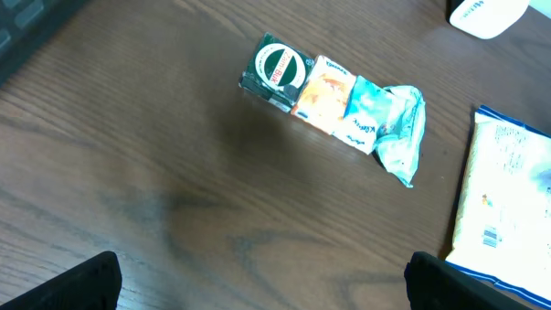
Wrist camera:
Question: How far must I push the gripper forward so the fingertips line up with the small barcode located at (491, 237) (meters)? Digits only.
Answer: 0.203

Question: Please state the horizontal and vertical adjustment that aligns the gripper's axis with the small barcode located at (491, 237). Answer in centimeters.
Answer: right 27.2, then down 15.6

